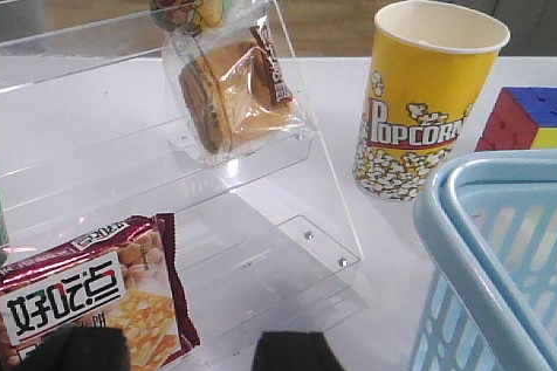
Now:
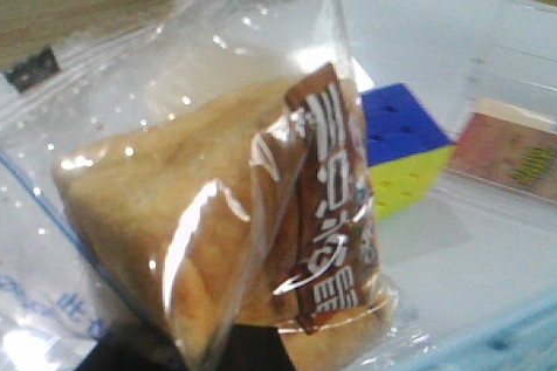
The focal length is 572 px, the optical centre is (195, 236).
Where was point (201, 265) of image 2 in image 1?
out of view
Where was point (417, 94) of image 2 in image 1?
out of view
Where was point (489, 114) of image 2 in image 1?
out of view
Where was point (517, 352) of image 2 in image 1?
out of view
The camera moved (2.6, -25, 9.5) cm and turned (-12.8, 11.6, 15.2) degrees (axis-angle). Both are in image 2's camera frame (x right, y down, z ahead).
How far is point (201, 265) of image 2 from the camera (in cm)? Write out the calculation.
Match in image 1: out of view, so can't triangulate
Estimated depth ≈ 9.6 cm
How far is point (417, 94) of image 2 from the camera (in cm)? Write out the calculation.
Match in image 1: out of view, so can't triangulate
Estimated depth ≈ 66.6 cm
